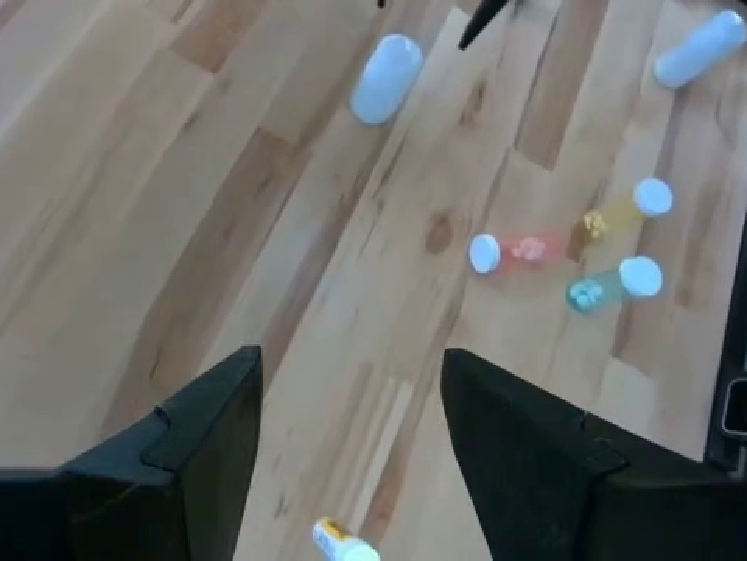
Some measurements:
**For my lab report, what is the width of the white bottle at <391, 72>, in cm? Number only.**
3.5

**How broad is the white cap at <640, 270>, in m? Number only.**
0.028

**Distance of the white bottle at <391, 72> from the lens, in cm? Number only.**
33.1

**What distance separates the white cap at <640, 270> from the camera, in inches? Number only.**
12.9

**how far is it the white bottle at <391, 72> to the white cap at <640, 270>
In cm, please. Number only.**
20.8

